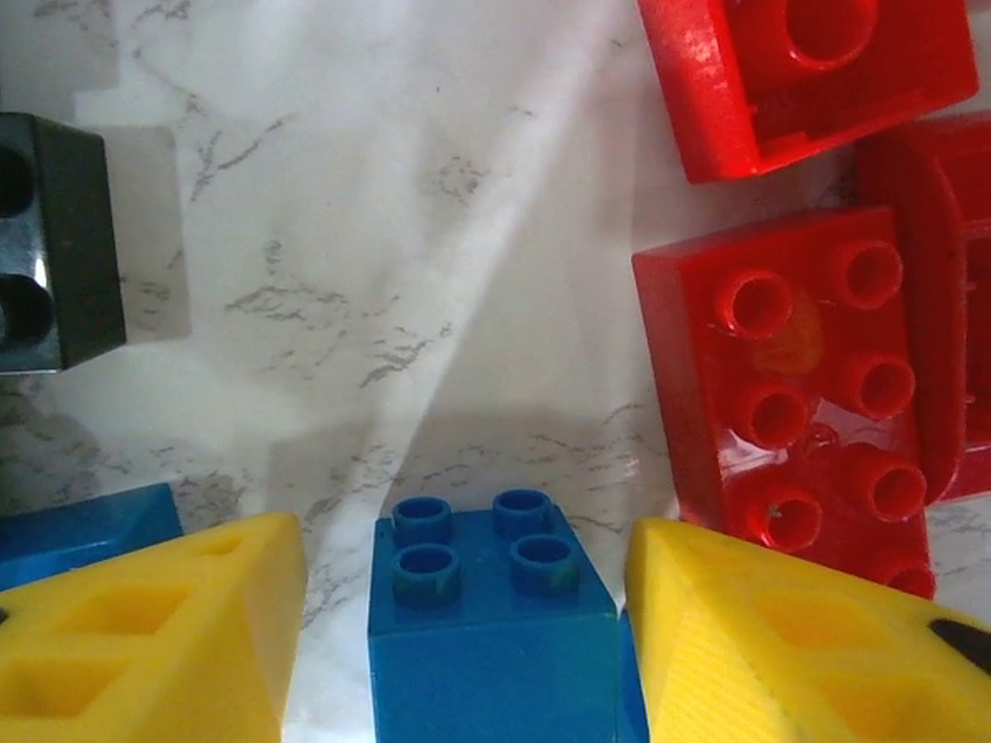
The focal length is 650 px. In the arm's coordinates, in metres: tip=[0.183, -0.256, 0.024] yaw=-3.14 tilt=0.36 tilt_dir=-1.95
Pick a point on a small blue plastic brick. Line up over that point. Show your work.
Small blue plastic brick: at (493, 631)
Where the gripper would land: (466, 548)
Offset right in the image ≈ 0.001 m
Offset up in the image ≈ -0.002 m
Image right, in the arm's axes = (cos(yaw), sin(yaw)) = (cos(-3.14), sin(-3.14)) = (-1.000, -0.002)
Image up, in the arm's axes = (-sin(yaw), cos(yaw)) = (0.002, -1.000)
Move = offset right · image right + offset up · image up = 0.001 · (-1.000, -0.002) + (-0.002) · (0.002, -1.000) = (-0.001, 0.002) m
Target = tip + move = (0.183, -0.256) + (-0.001, 0.002) = (0.182, -0.254) m
Length of the move = √((-0.001)² + 0.002²) = 0.002 m
Lined up to begin with (within 0.02 m)? 0.002 < 0.02, so yes
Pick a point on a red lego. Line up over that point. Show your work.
Red lego: at (777, 332)
Where the gripper would land: (466, 548)
Offset right in the image ≈ 0.041 m
Offset up in the image ≈ 0.033 m
Image right, in the arm's axes = (cos(yaw), sin(yaw)) = (cos(-3.14), sin(-3.14)) = (-1.000, -0.002)
Image up, in the arm's axes = (-sin(yaw), cos(yaw)) = (0.002, -1.000)
Move = offset right · image right + offset up · image up = 0.041 · (-1.000, -0.002) + 0.033 · (0.002, -1.000) = (-0.041, -0.033) m
Target = tip + move = (0.183, -0.256) + (-0.041, -0.033) = (0.142, -0.289) m
Length of the move = √((-0.041)² + (-0.033)²) = 0.053 m
Lined up to begin with (within 0.02 m)? 0.053 ≥ 0.02, so no
